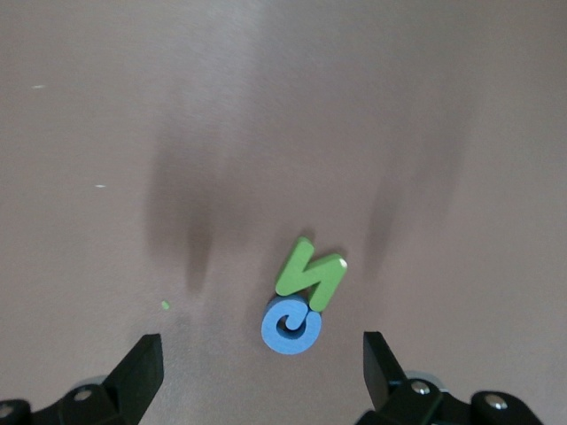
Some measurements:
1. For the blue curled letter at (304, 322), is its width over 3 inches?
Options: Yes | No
No
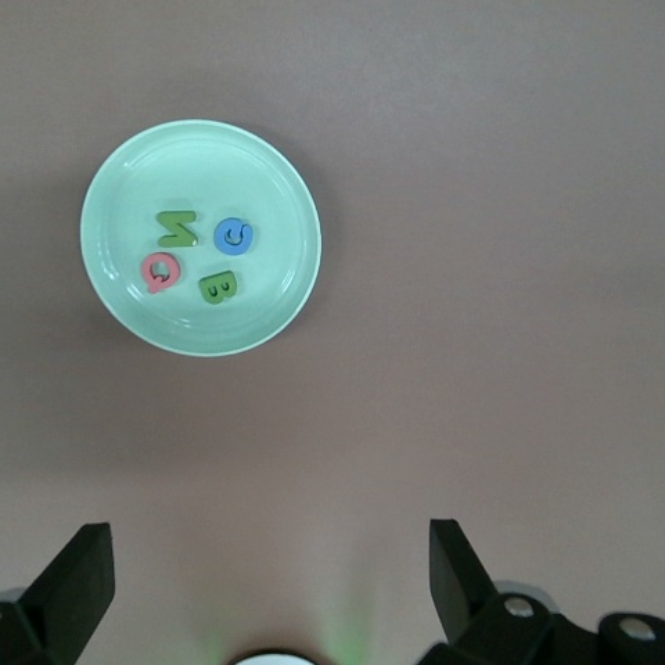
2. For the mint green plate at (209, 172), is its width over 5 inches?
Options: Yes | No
Yes
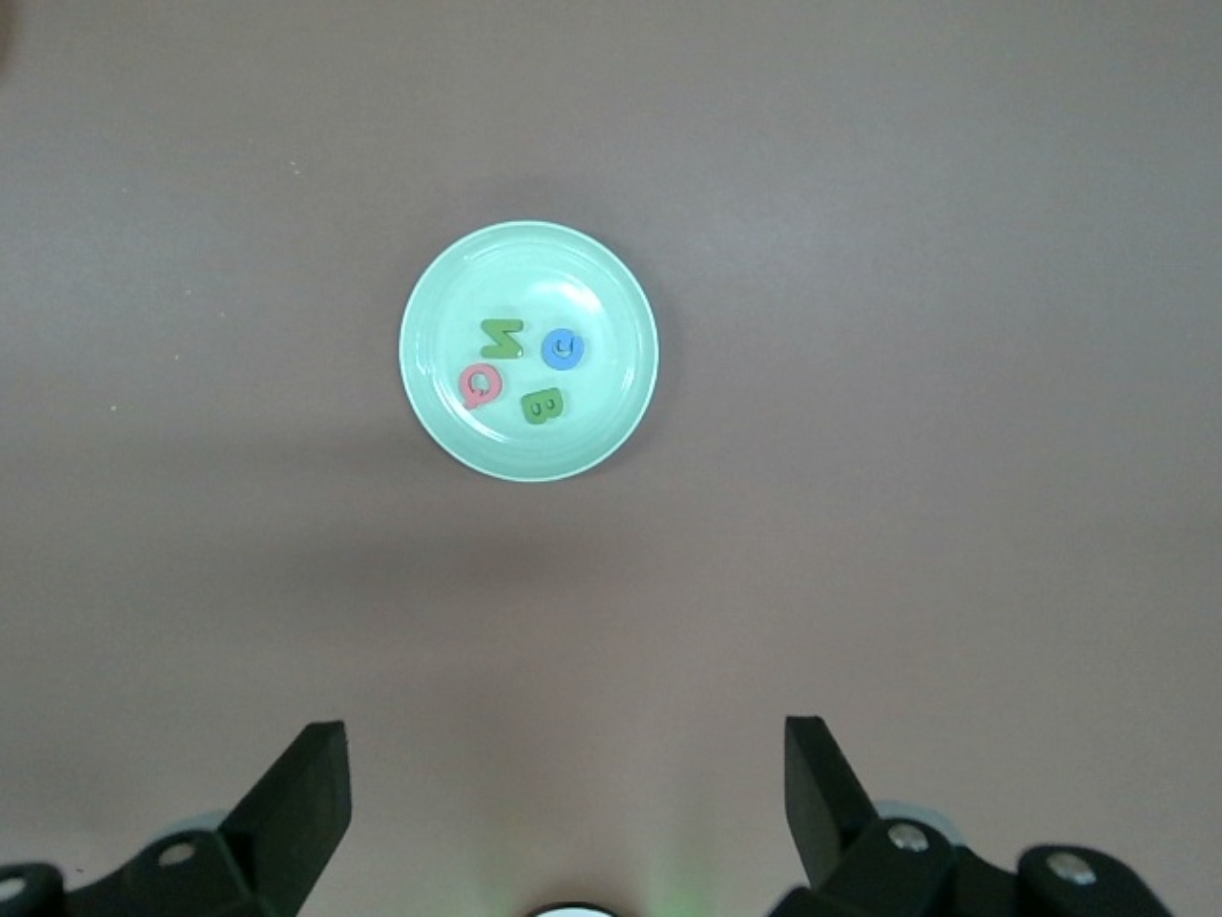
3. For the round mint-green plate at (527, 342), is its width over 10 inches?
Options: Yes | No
No
